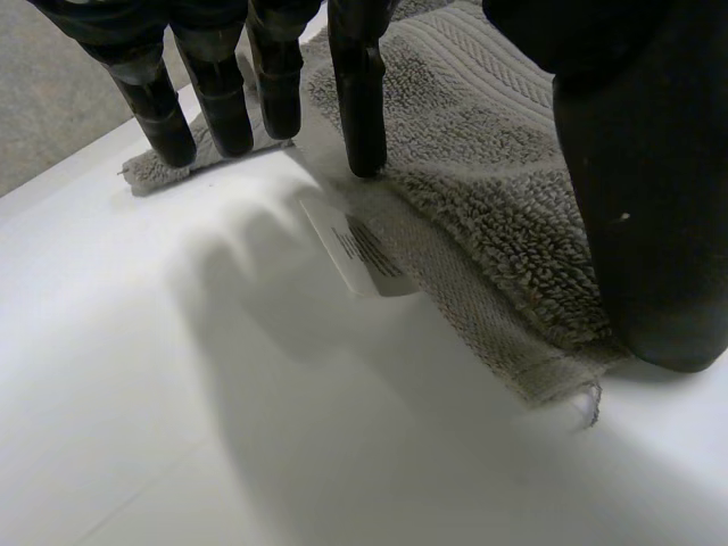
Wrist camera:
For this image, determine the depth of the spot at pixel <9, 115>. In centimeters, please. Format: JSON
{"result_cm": 48.5}
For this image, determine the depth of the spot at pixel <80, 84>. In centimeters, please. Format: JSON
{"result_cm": 50.7}
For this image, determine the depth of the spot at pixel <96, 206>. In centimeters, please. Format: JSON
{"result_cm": 30.6}
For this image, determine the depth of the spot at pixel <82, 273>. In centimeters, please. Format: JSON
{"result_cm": 22.5}
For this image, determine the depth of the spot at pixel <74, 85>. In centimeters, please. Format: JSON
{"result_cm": 50.5}
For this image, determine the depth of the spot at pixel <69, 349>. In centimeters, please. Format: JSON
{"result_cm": 17.6}
